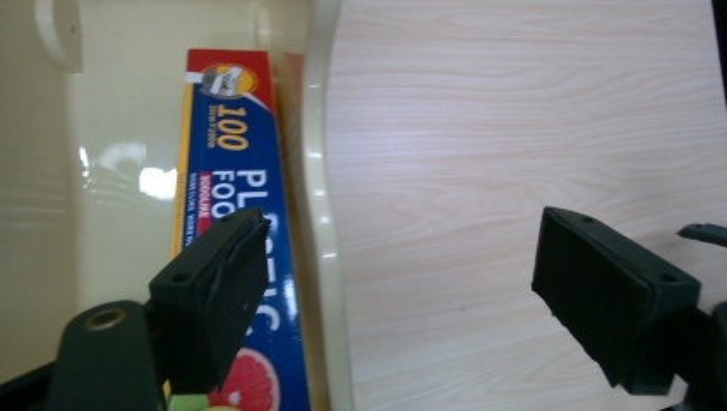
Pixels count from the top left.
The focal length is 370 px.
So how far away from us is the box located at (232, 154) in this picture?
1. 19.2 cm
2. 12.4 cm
1. 19.2 cm
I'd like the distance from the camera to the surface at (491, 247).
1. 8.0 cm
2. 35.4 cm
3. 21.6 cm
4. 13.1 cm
2. 35.4 cm
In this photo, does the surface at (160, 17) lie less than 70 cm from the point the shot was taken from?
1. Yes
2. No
1. Yes
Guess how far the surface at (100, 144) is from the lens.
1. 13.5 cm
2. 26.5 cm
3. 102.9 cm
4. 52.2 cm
2. 26.5 cm
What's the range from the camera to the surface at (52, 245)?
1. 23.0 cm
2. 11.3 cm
1. 23.0 cm
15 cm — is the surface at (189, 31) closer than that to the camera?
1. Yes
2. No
2. No
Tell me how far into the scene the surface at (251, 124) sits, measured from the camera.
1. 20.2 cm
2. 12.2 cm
1. 20.2 cm
